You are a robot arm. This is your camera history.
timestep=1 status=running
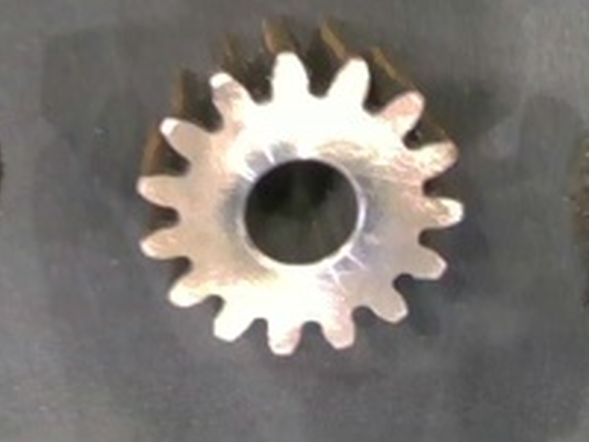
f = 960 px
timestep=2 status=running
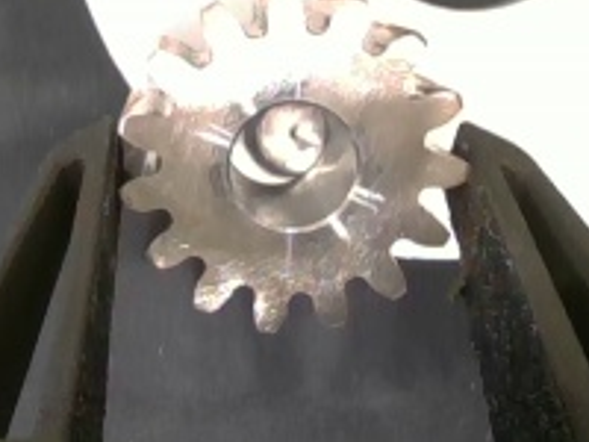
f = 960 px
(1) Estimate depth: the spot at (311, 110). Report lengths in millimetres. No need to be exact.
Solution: ~116 millimetres
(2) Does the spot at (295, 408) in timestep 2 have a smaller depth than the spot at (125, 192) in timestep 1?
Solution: no
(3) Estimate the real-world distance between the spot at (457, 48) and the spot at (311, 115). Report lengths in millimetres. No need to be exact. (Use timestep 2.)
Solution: ~59 millimetres
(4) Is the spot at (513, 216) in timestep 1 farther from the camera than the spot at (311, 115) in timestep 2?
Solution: yes
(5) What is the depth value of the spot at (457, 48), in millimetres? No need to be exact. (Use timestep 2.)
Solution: ~166 millimetres
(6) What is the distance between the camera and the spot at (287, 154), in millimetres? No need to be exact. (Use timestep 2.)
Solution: ~117 millimetres
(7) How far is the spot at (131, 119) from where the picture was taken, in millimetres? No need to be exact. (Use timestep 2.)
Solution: ~112 millimetres
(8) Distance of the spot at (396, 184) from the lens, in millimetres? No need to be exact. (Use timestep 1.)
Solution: ~123 millimetres
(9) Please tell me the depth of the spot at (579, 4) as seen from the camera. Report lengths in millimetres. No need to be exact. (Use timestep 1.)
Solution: ~144 millimetres
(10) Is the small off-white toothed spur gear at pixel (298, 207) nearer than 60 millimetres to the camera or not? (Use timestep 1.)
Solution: no
